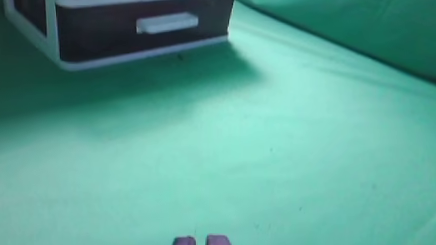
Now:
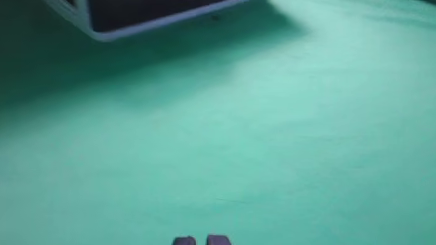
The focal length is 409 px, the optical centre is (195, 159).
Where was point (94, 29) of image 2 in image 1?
[62, 59]
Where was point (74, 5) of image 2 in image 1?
[45, 34]
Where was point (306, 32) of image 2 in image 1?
[263, 79]
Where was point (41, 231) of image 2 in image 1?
out of view
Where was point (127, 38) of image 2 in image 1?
[94, 70]
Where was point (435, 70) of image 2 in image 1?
[374, 123]
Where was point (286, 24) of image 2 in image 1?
[245, 69]
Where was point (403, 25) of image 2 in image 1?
[350, 79]
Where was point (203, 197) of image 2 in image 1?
[156, 229]
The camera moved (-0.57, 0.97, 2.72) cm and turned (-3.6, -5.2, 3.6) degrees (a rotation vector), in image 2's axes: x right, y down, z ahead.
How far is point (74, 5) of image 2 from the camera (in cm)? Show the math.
Same point in image 1: (45, 34)
Lens distortion: small
Corrected for the turn = (45, 34) rotated by (3.6, 5.2, -3.6) degrees = (75, 18)
Shift in y = 18 - 5 = 13 px
Pixels from centre = 18 - 159 = -141 px
Depth = (focal length * move down - pixels from centre * move ahead) / shift = (409 * 0.97 - (-141) * 2.72) / 13 = (396.73 - (-383.52)) / 13 = 780.25 / 13 = 60.0 cm
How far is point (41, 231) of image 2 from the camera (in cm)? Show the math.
Same point in image 1: out of view, so can't triangulate
Estimated depth: about 32.9 cm
